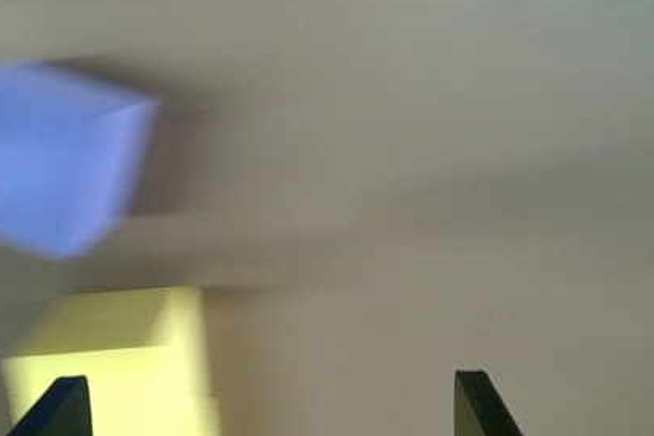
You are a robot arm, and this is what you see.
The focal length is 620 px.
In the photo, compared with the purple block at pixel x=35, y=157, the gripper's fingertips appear lower.
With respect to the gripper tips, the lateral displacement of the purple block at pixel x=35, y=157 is 9.5 cm to the left.
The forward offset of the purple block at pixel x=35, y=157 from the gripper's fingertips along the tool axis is 7.7 cm.
